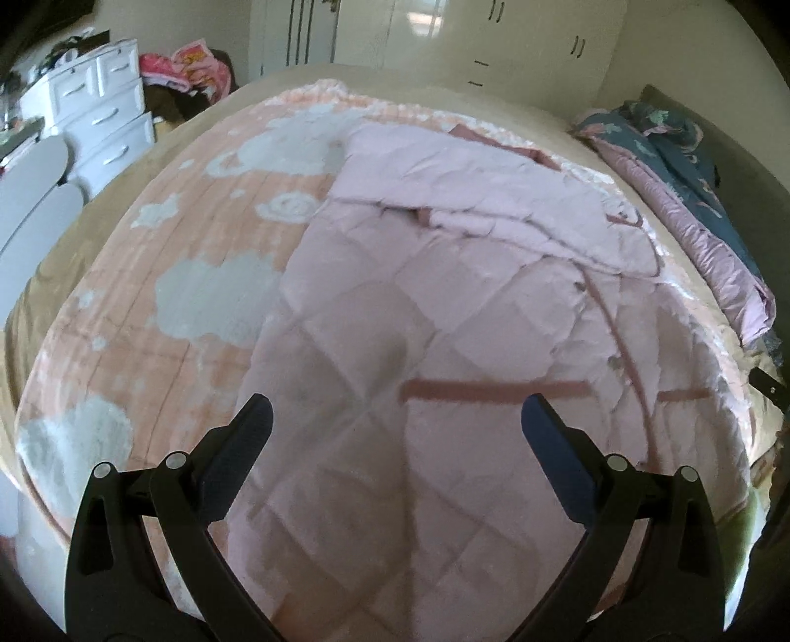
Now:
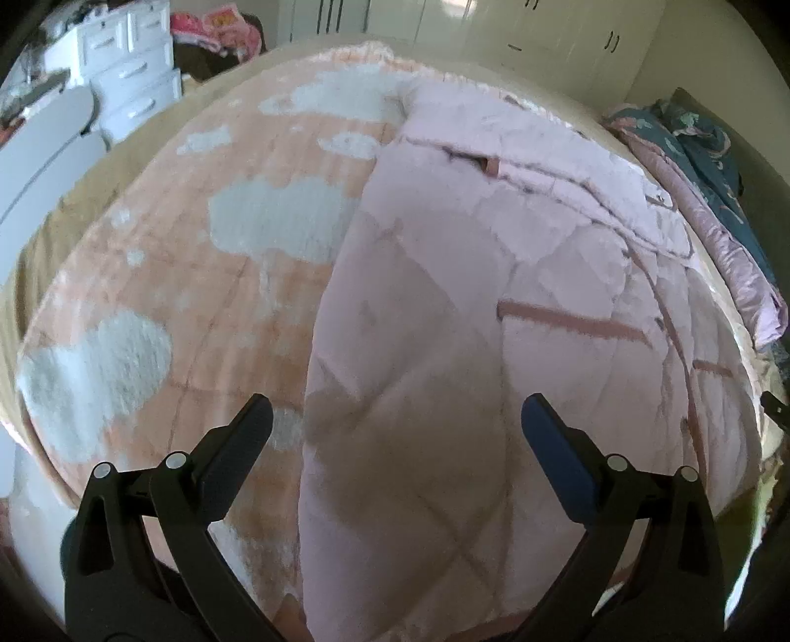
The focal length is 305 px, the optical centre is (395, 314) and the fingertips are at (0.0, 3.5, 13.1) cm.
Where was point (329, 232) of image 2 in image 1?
[256, 314]
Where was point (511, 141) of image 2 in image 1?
[443, 187]
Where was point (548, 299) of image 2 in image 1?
[465, 370]
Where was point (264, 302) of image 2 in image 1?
[201, 388]
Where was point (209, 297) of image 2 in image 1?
[158, 383]
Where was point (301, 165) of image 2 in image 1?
[237, 237]
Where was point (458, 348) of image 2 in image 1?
[353, 437]
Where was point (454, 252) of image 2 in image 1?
[363, 332]
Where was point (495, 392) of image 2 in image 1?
[390, 476]
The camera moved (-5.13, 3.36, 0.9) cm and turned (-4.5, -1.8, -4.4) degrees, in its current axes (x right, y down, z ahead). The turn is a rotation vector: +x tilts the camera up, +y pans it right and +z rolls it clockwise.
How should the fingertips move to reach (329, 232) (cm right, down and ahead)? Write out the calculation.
Match in image 1: (256, 314)
Lens distortion: too large to triangulate
Depth: about 21.2 cm
Right of the camera: about -4.7 cm
Down from the camera: about -5.9 cm
Offset = (right, down, depth) - fingertips = (-4.7, -5.9, 21.2) - (0.0, 3.5, 13.1) = (-4.7, -9.4, 8.1) cm
Would the fingertips close on that exact spot? no
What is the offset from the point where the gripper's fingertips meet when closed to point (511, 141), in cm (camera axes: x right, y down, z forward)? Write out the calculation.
Match in image 1: (443, 187)
Lens distortion: too large to triangulate
Depth: about 25.0 cm
Right of the camera: about 11.5 cm
Down from the camera: about -17.1 cm
Offset = (right, down, depth) - fingertips = (11.5, -17.1, 25.0) - (0.0, 3.5, 13.1) = (11.5, -20.6, 11.9) cm
Would the fingertips close on that exact spot? no
